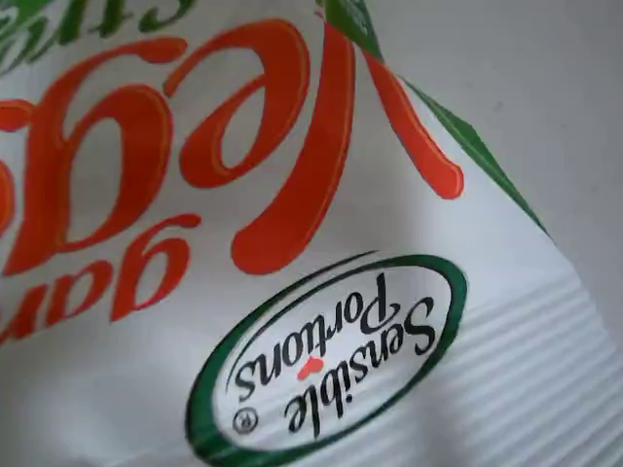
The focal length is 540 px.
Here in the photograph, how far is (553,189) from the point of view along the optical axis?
129mm

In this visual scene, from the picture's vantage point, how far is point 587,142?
0.414 feet

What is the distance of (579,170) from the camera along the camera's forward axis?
0.415 ft

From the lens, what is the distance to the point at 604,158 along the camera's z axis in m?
0.124

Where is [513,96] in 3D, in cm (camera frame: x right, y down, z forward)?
(4.3, -3.6, 13.3)

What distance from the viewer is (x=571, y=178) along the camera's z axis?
12.7 centimetres

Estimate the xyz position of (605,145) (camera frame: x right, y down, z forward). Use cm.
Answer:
(6.7, -2.2, 12.5)

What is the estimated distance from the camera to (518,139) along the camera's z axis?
0.132 metres

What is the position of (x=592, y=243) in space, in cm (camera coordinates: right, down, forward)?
(6.2, 0.3, 12.4)

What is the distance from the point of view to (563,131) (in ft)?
0.421

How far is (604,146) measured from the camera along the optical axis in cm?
12.5

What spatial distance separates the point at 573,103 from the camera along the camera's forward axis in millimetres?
128
